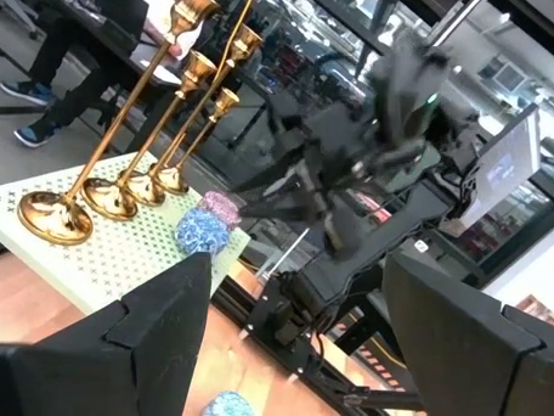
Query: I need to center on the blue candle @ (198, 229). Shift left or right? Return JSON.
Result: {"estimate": "left"}
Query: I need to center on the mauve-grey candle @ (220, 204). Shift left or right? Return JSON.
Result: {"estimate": "left"}
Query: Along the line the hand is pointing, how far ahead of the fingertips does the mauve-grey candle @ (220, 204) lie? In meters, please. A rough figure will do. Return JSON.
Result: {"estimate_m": 0.41}
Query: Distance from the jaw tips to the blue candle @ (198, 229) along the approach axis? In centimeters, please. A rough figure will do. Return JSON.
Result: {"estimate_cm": 33}
